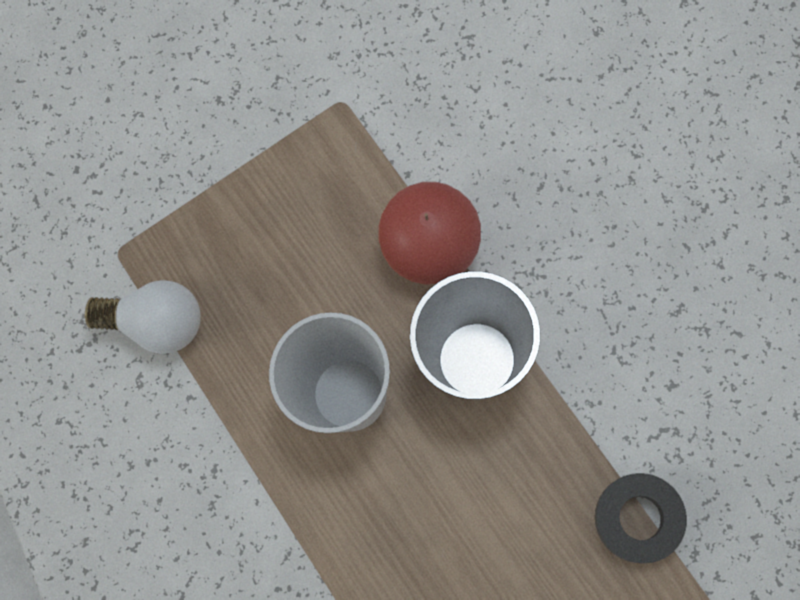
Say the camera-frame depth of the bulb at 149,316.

About 827 mm

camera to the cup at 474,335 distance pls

About 856 mm

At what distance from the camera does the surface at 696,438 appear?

About 829 mm

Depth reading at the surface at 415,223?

About 809 mm

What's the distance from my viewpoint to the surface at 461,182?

About 892 mm

